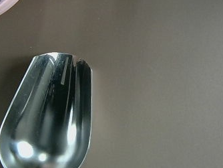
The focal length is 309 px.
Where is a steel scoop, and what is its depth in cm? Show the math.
Position in the image: (46, 121)
Endpoints: (3, 117), (86, 154)
Size in the image = sqrt((86 - 3)^2 + (154 - 117)^2) = 91 px
Actual size: about 9.8 cm
Distance from the camera = focal length * actual size / size in the image = 309 * 9.8 / 91 = 33.3 cm
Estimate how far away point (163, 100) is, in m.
0.375
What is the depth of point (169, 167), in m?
0.370
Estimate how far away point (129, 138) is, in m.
0.371
